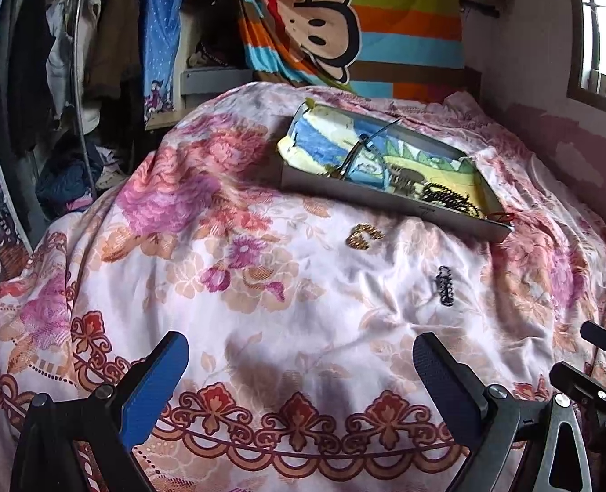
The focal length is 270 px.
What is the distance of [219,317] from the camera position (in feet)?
0.585

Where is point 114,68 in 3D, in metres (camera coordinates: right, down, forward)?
(-0.638, -0.618, 0.605)

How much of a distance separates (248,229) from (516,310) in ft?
0.901

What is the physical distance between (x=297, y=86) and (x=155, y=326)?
4.546ft

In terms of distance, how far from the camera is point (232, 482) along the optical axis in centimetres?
9.1

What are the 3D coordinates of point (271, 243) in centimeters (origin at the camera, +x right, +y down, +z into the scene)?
(-2.6, -0.2, 22.3)

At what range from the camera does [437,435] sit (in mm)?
102

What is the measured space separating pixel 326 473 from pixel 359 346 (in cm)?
8.8

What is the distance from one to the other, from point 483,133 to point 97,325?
64.40 inches

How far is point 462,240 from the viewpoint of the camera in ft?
1.078

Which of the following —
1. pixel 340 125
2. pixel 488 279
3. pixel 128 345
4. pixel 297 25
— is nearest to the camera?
pixel 128 345

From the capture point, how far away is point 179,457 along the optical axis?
0.096 meters

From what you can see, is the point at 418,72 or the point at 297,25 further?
the point at 418,72

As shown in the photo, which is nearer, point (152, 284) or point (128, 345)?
point (128, 345)

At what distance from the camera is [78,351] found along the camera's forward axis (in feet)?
0.375

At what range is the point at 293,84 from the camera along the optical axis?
119.7cm

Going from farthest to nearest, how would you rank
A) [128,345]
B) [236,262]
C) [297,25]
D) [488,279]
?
[297,25] → [488,279] → [236,262] → [128,345]

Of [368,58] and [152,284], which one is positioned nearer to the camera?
[152,284]

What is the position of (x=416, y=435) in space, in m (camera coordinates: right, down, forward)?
(0.059, 0.097, 0.105)

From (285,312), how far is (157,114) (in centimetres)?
117.7

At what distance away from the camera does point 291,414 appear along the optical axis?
0.130 meters

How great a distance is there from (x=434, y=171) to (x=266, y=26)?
128.1 centimetres

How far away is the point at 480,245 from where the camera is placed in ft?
1.102
